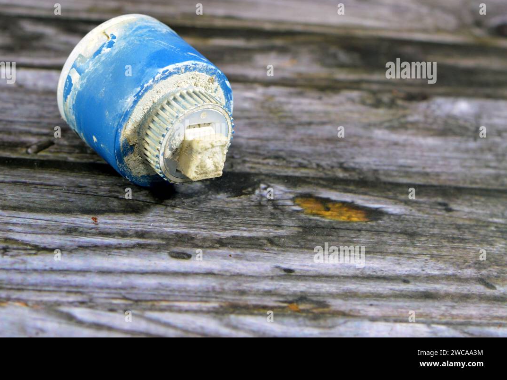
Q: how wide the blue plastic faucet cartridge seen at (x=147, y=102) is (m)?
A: 0.037 metres
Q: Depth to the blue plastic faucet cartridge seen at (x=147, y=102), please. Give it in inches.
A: 10.8 inches
